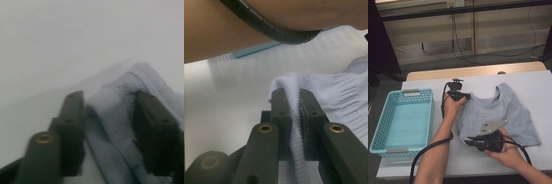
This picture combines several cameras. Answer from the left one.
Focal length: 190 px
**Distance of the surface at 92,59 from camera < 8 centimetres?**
Nope.

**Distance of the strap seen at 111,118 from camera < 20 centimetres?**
Yep.

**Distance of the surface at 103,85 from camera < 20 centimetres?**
Yep.

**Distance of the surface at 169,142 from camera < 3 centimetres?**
Nope.

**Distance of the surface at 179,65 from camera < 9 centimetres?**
Nope.

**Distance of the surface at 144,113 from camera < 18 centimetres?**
Yep.

